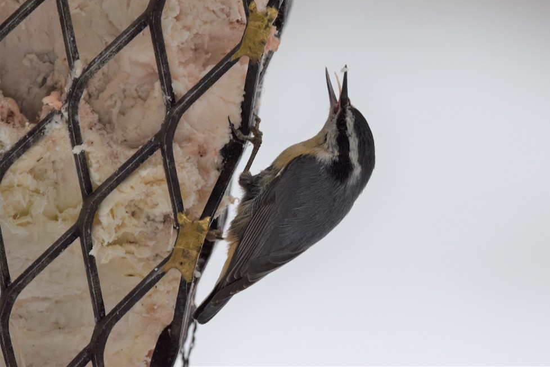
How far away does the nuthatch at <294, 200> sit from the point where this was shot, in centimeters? It's about 32.3 centimeters away.
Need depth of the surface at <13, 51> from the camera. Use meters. The surface at <13, 51> sits about 0.264 meters away.
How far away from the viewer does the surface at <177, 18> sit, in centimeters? 26.5 centimeters or so.
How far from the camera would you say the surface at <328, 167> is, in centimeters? Around 33.4 centimeters.
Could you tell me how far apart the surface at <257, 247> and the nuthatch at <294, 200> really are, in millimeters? 21 millimeters
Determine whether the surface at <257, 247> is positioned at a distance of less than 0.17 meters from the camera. nope
